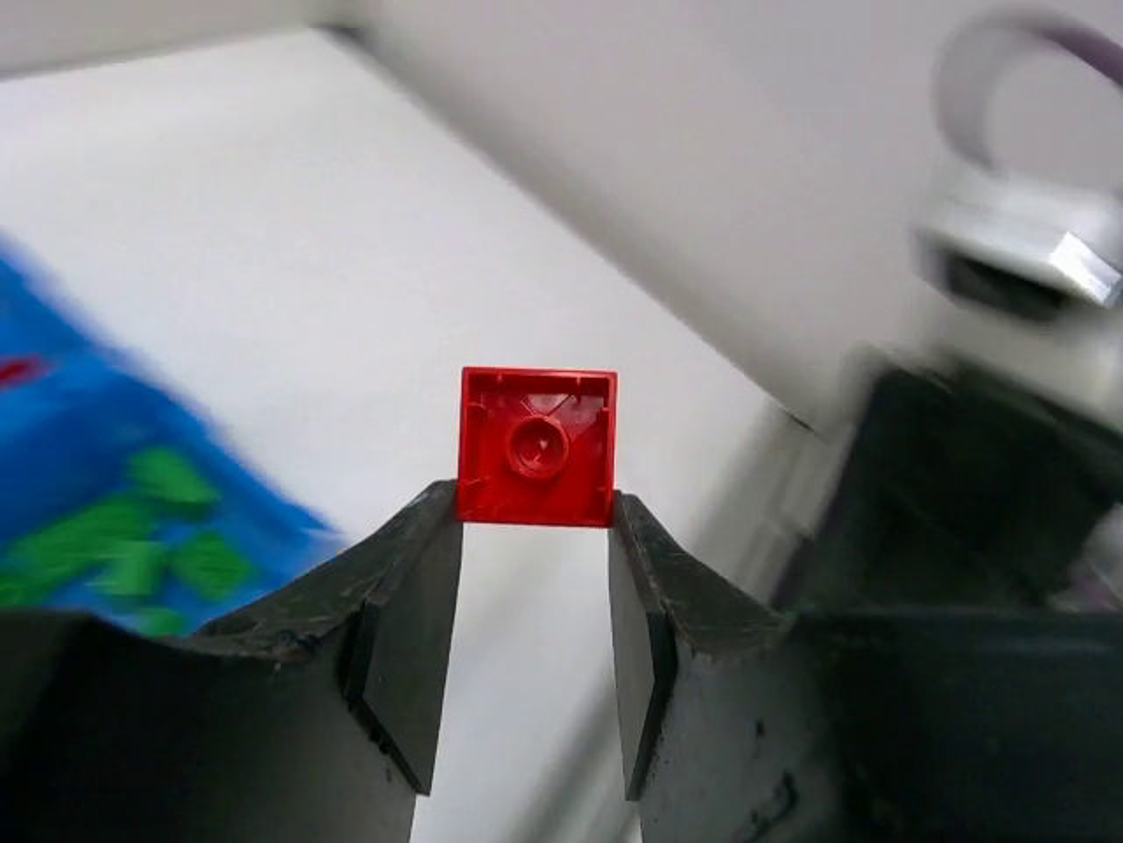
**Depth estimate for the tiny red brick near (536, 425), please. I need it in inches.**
Around 5.5 in

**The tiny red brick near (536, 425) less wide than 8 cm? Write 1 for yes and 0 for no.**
1

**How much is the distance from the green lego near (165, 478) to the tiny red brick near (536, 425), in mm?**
Around 367 mm

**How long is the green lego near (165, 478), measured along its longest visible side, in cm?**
Around 5.4 cm

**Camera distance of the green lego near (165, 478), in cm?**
Around 41.8 cm

